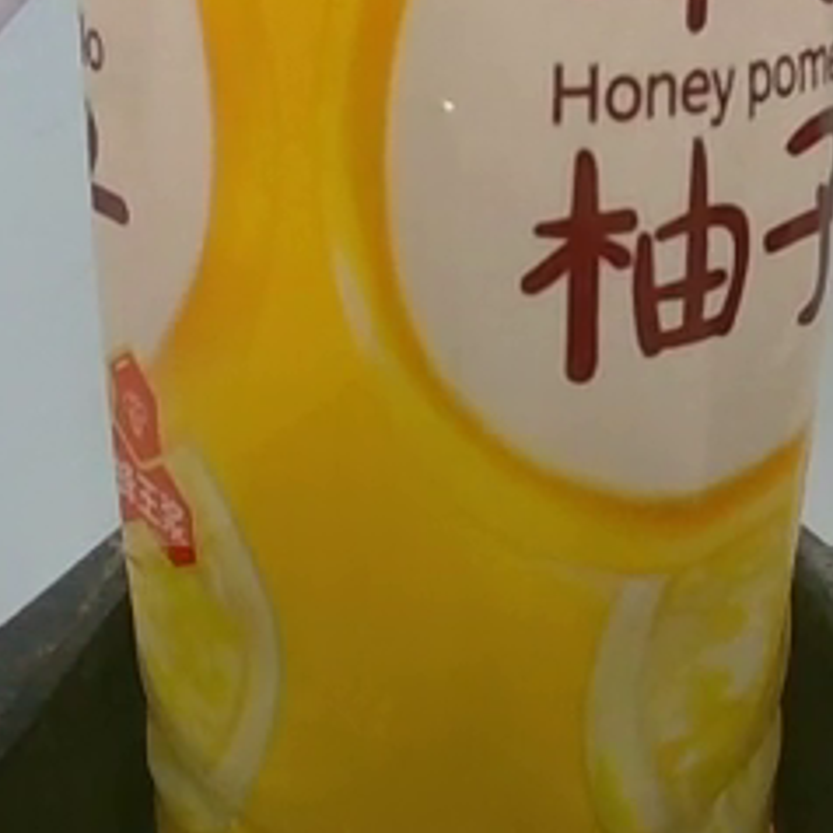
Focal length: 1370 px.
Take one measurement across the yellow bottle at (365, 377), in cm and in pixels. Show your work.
Real span ≈ 5.1 cm
Edges: (110, 377), (813, 377)
Apparent span = 813 - 110 = 703 px
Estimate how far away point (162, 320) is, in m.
0.093
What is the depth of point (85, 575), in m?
0.127
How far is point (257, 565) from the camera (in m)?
0.096
